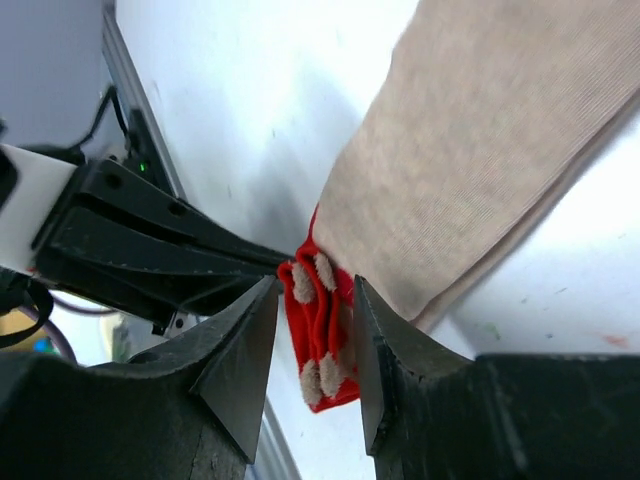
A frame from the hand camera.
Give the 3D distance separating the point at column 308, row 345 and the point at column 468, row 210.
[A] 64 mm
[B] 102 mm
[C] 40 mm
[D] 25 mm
B
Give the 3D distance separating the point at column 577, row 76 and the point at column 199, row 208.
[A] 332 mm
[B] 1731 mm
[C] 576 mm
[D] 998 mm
A
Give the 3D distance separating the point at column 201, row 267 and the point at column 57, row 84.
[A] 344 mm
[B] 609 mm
B
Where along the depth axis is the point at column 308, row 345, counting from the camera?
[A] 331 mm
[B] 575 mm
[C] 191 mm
C
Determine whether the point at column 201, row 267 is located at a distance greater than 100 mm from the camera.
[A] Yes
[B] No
A
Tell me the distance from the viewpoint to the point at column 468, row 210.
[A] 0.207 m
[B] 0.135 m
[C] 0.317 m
B
